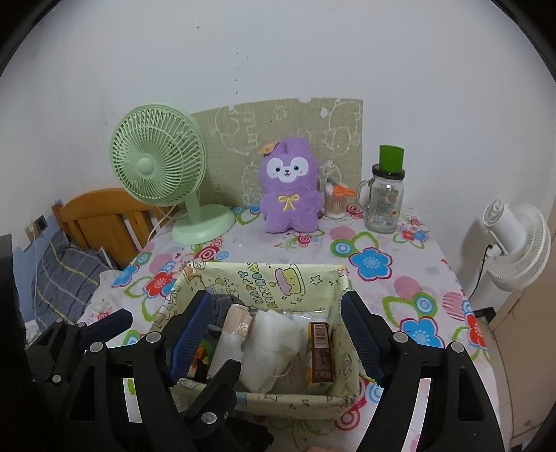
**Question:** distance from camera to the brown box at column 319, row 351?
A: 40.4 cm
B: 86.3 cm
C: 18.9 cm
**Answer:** C

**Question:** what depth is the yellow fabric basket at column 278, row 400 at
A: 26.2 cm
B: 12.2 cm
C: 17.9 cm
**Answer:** B

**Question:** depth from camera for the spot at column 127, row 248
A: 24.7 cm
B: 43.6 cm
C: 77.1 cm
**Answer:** C

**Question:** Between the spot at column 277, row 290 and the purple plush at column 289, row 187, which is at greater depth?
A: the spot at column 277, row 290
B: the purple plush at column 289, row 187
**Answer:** B

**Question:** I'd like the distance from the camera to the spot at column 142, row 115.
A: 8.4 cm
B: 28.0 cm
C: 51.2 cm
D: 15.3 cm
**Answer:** B

